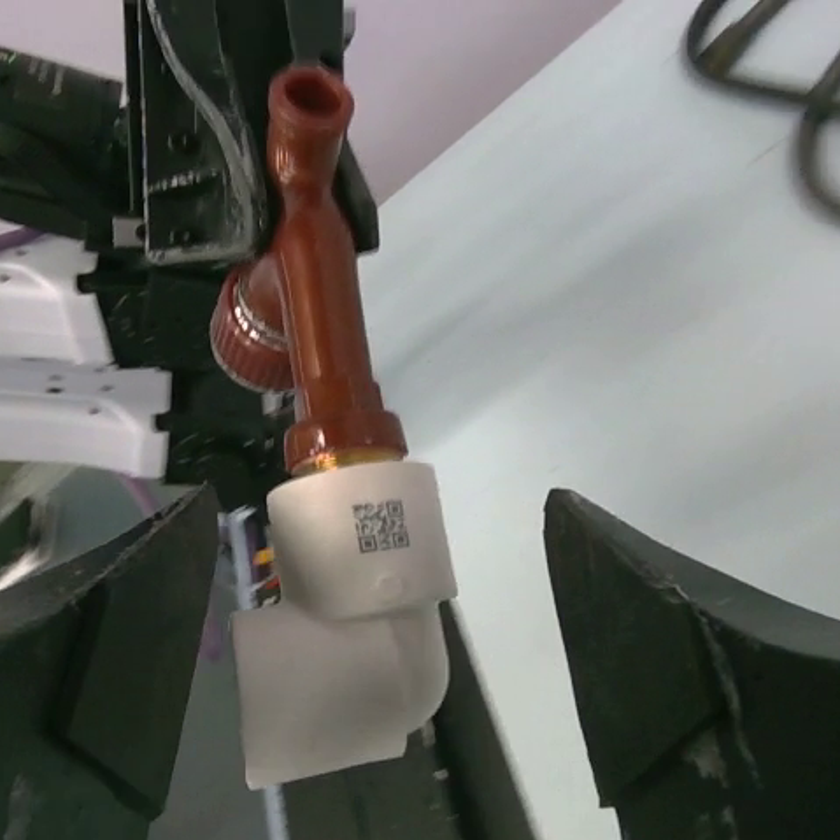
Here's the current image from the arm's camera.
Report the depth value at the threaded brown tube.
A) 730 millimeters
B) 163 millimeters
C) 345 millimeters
B) 163 millimeters
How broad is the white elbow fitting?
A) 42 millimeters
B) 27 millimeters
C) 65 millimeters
A) 42 millimeters
